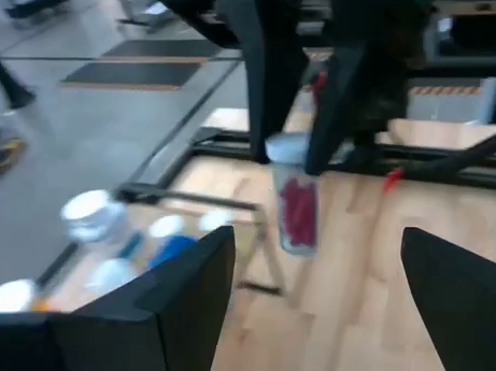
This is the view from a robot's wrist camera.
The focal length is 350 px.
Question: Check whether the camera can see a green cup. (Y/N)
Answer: N

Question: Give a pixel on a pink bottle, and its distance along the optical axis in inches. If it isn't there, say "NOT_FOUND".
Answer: (298, 208), 6 inches

